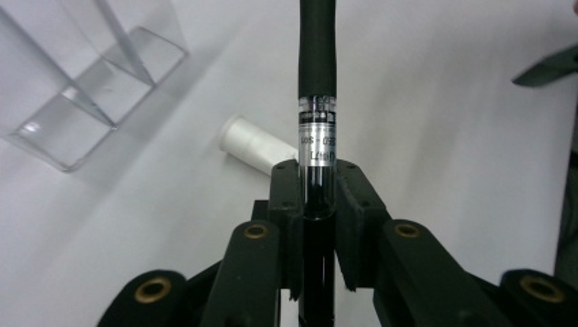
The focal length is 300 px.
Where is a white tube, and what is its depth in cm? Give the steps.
Position in the image: (246, 141)
Edges: (246, 163), (265, 133)
Size in the image = √((265 - 246)² + (163 - 133)²) = 36 px
Physical size ≈ 2.2 cm
Depth = focal length · physical size / size in the image = 300 · 2.2 / 36 = 18.3 cm
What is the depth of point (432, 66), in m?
0.237
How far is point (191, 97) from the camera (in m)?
0.220
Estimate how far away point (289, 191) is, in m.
0.085
